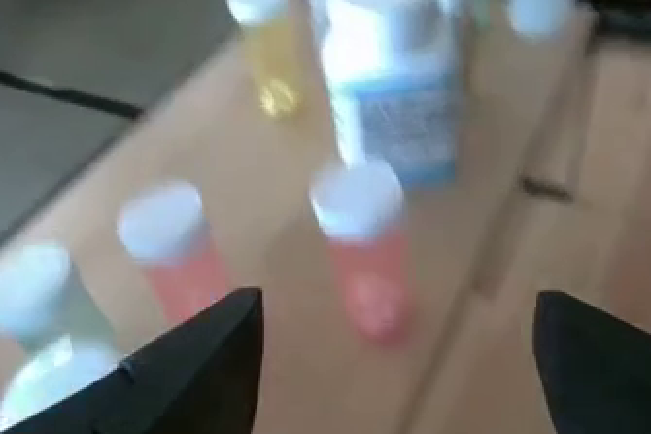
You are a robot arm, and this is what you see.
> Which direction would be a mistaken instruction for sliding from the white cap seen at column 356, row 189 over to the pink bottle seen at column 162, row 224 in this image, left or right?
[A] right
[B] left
[A]
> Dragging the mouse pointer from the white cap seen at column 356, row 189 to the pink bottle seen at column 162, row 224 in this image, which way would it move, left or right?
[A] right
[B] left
[B]
